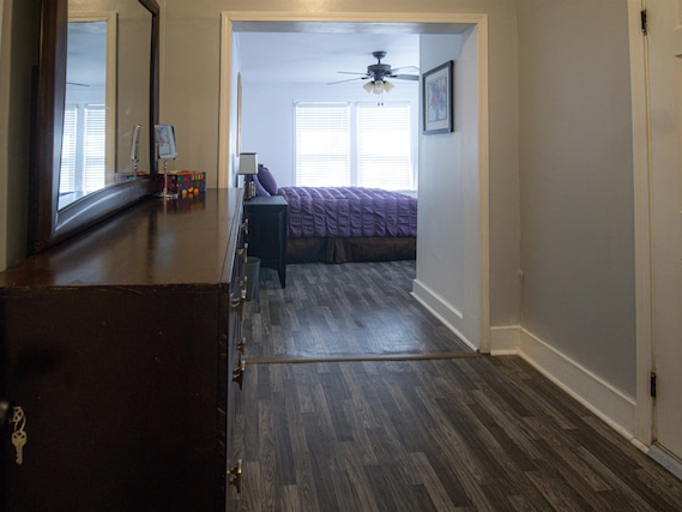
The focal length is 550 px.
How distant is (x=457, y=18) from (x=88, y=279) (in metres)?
2.76

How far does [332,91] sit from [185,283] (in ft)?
29.2

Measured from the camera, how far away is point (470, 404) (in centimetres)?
246

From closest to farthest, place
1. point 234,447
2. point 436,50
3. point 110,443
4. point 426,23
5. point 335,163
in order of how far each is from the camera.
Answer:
1. point 110,443
2. point 234,447
3. point 426,23
4. point 436,50
5. point 335,163

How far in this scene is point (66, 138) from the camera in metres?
1.25

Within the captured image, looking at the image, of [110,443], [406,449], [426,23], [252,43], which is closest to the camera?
[110,443]

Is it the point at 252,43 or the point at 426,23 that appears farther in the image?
the point at 252,43

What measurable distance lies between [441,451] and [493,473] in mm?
215

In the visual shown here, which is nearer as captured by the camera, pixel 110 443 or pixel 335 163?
pixel 110 443

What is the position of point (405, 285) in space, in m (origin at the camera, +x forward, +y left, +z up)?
(5.00, -0.59, -0.27)

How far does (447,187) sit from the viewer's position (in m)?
3.70

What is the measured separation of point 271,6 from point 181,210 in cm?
160

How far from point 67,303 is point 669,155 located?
189cm

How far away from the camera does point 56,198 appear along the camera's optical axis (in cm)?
115

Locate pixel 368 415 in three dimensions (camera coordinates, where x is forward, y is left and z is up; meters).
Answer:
(2.35, -0.12, -0.68)

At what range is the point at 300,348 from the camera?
10.7 ft

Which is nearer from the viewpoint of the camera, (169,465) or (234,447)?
(169,465)

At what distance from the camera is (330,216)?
237 inches

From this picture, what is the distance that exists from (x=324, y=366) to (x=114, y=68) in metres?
1.80

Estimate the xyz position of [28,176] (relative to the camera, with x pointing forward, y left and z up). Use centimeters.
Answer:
(108, 61, 15)

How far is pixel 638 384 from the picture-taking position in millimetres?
2055

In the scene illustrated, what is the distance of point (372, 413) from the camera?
238 centimetres

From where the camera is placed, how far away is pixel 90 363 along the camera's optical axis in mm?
843
